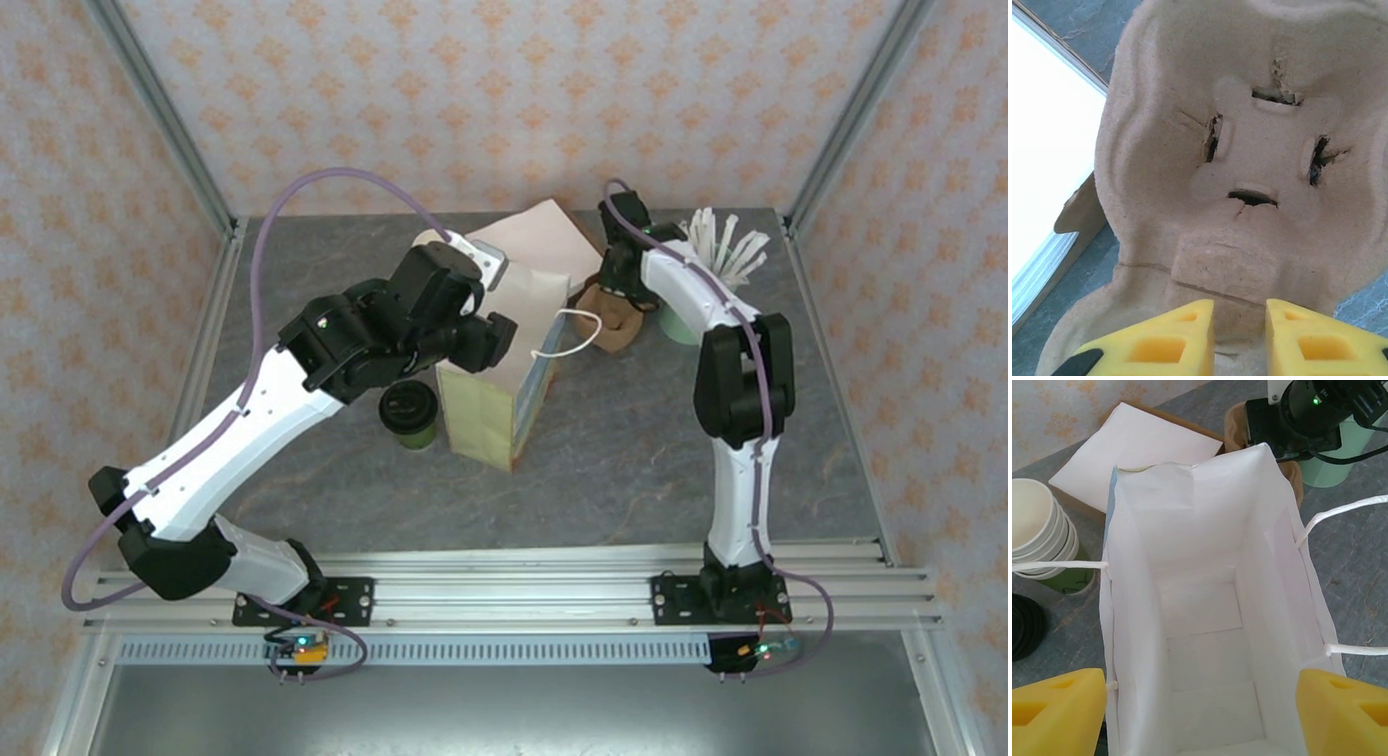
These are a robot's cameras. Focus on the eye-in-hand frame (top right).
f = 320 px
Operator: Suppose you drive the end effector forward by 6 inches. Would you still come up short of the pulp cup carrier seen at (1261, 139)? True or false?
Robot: False
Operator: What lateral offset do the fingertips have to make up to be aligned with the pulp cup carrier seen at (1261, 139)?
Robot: Right 0.3 inches
